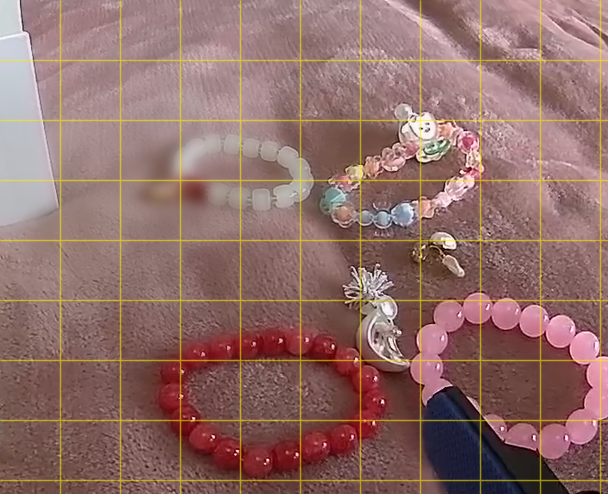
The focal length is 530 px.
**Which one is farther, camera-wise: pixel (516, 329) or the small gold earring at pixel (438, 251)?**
I'd go with the small gold earring at pixel (438, 251).

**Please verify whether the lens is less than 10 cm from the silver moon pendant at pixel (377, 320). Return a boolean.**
False

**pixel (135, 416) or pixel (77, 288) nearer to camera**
Pixel (135, 416), I think.

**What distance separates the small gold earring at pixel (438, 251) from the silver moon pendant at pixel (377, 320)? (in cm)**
Around 4.8 cm.

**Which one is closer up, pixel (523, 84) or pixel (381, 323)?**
pixel (381, 323)

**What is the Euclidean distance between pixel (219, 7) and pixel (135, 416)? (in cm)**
35.7 cm

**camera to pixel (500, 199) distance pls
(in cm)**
Maybe 24.5 cm.

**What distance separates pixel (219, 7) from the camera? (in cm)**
Maybe 41.1 cm.

